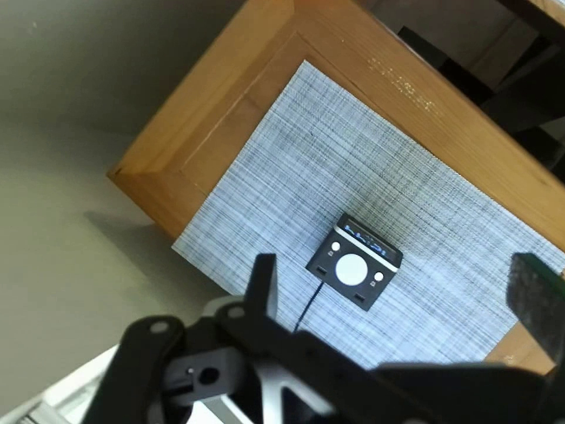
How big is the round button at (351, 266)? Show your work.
Real size ≈ 3.9 cm
Edge pixels: (351, 253), (351, 285)
Size in pixels = 285 − 253 = 32 px
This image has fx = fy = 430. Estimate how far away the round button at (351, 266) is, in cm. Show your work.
Distance = focal length × real size / size in pixels = 430 × 3.9 / 32 = 52.4 cm
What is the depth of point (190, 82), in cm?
62.5
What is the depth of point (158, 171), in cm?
64.4
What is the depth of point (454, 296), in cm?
58.2
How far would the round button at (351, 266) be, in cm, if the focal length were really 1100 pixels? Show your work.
Distance = focal length × real size / size in pixels = 1100 × 3.9 / 32 = 134.1 cm
